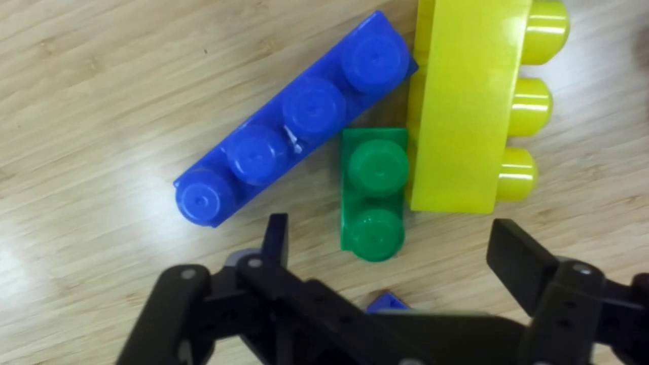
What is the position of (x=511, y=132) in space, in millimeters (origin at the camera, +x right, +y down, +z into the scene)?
(84, -24, 167)

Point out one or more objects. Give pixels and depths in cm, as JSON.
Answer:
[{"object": "small dark-green green block", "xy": [375, 192], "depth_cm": 16.4}, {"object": "yellow brick", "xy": [461, 107], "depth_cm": 15.8}]

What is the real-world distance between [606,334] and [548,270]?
0.91 inches

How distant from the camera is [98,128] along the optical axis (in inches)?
7.70

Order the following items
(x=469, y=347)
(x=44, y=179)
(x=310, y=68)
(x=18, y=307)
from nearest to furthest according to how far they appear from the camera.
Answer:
1. (x=469, y=347)
2. (x=310, y=68)
3. (x=44, y=179)
4. (x=18, y=307)

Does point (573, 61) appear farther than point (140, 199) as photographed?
No

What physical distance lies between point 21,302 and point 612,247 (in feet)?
1.145

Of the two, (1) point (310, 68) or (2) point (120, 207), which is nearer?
(1) point (310, 68)

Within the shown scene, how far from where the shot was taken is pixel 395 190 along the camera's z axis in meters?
0.164

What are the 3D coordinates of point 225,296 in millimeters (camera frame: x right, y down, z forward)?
(-29, 33, 110)

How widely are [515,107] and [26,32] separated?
0.233 meters

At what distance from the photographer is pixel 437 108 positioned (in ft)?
0.519

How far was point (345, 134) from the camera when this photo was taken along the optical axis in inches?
6.91

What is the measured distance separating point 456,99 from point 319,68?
0.197 feet

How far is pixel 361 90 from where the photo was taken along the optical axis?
0.154 metres

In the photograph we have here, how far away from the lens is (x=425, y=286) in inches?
8.59

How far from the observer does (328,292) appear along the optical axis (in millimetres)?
94

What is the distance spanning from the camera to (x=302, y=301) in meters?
0.090
